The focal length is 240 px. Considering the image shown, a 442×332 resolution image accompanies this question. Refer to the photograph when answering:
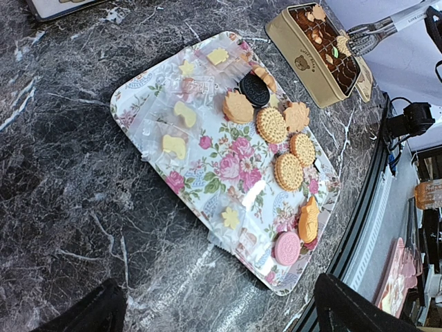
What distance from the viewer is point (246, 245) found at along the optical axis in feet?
0.807

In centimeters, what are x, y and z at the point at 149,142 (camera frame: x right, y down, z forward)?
(-5.8, -2.2, 20.4)

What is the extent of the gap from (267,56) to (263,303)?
0.350 meters

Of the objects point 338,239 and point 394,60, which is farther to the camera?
point 394,60

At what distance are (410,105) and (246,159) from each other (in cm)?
57.6

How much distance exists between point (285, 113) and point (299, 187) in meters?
0.103

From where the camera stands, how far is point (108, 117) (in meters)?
0.202

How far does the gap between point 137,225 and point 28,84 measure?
0.556ft

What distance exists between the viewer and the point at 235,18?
0.322 m

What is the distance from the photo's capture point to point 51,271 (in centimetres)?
15.1

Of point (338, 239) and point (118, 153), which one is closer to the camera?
point (118, 153)

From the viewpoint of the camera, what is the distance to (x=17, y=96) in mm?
157

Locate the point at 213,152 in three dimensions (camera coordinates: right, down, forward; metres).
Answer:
(-0.001, -0.016, 0.249)

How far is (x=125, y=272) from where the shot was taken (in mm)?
184

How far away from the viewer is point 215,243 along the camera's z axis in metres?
0.227

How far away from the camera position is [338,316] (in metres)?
0.071

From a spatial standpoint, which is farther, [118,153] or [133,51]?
[133,51]
